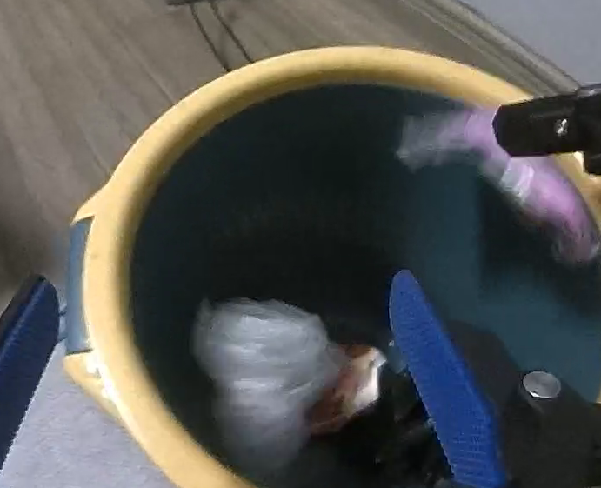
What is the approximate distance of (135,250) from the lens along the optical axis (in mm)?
224

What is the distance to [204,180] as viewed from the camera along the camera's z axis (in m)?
0.278

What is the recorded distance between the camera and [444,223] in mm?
363

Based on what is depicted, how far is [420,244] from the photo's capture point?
391 mm

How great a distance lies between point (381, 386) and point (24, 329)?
34.7 centimetres

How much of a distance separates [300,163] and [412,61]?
93 millimetres

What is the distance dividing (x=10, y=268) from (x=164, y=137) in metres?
0.347

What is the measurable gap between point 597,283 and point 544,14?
45.8 centimetres

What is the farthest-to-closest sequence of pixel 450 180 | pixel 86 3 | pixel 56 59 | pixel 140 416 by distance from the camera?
pixel 86 3 → pixel 56 59 → pixel 450 180 → pixel 140 416

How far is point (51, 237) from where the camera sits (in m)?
0.519

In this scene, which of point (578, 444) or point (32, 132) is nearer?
point (578, 444)

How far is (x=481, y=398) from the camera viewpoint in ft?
0.266

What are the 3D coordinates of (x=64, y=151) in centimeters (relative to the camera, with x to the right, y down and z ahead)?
(-27.9, -10.4, 58.5)

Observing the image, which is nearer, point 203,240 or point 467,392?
point 467,392

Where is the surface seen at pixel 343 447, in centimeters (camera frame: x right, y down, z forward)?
(3.5, 15.6, 38.8)

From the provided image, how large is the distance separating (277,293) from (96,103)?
0.383 m

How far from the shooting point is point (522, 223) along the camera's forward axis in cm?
29.8

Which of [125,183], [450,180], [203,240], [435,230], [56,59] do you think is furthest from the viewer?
[56,59]

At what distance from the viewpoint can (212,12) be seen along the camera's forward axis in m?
0.753

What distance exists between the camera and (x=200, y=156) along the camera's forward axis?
26.7 cm

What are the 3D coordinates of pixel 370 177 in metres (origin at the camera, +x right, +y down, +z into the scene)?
(0.047, -0.043, 0.356)

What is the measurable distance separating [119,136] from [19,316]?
556 millimetres

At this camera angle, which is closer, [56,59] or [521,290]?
[521,290]
